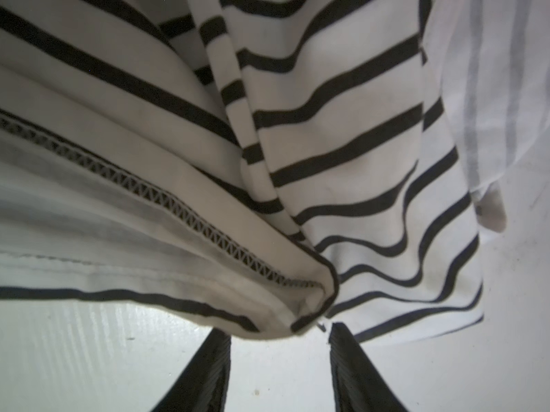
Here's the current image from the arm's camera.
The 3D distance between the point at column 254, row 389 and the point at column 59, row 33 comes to 18.0 cm.
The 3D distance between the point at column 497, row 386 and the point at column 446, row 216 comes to 23.5 cm.
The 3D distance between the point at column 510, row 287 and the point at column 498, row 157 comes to 13.2 cm.
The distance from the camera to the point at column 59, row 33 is 6.7 cm.
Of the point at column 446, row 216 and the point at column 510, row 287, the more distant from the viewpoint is the point at column 510, row 287.
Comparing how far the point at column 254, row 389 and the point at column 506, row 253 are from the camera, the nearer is the point at column 254, row 389.
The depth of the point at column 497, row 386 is 20.8 cm.
